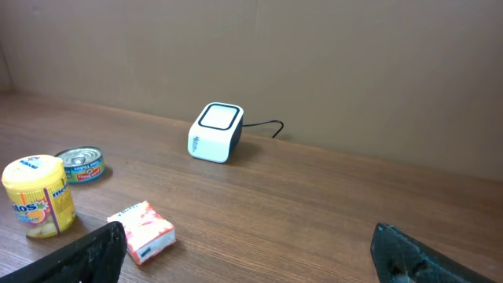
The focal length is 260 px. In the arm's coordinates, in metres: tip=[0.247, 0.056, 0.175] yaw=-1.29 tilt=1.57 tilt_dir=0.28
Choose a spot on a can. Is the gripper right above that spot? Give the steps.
Can: pixel (34, 176)
Where the gripper would land: below the picture
Gap right in the picture ≈ -0.241 m
Gap up in the picture ≈ 0.172 m
Picture right, in the arm's axes = (cos(yaw), sin(yaw)) = (cos(-1.29), sin(-1.29)) = (0.277, -0.961)
Picture up, in the arm's axes = (-sin(yaw), cos(yaw)) = (0.961, 0.277)
Move = gap right * picture right + gap up * picture up = -0.241 * (0.277, -0.961) + 0.172 * (0.961, 0.277) = (0.099, 0.279) m
Goal = tip + move = (0.247, 0.056) + (0.099, 0.279) = (0.346, 0.335) m
Distance to move = sqrt(0.099^2 + 0.279^2) = 0.296 m
Lined up (within 0.02 m)? 0.296 >= 0.02, so no
